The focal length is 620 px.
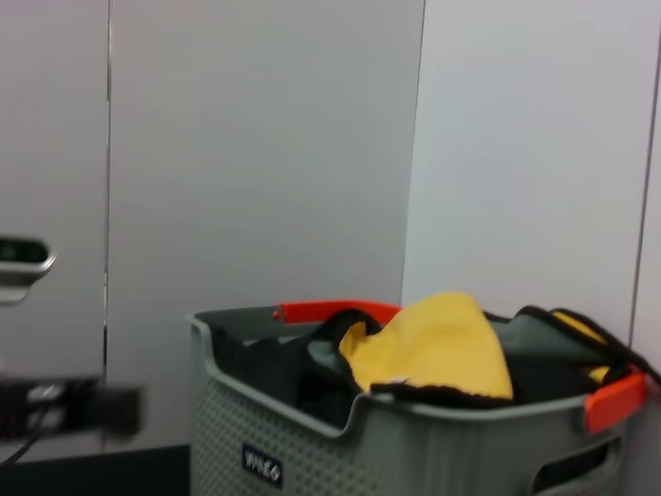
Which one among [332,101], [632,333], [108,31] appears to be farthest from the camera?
[332,101]

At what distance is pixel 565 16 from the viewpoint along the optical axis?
63.6cm

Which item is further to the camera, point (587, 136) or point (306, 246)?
point (306, 246)

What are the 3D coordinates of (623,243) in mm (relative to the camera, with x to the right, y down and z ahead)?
(253, -6, 559)

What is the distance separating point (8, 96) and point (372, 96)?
43.3 centimetres

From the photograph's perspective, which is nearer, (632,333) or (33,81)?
(632,333)

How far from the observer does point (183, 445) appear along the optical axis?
0.778 metres

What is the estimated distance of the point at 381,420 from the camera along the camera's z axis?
0.392 meters

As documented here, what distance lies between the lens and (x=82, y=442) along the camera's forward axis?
73.6 cm

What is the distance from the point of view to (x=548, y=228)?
640mm

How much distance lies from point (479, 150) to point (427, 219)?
13.1cm

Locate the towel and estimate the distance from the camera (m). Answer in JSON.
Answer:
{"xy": [434, 346], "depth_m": 0.504}

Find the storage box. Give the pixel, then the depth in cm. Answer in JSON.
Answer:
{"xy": [413, 444], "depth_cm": 37.9}

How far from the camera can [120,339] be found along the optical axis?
2.426ft

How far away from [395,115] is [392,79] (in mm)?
48

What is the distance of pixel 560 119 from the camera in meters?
0.635

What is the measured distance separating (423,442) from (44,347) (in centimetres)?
50.3

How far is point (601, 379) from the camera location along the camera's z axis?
46.9 cm

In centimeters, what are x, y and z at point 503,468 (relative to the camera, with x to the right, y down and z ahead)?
(10.0, 13.2, 38.2)
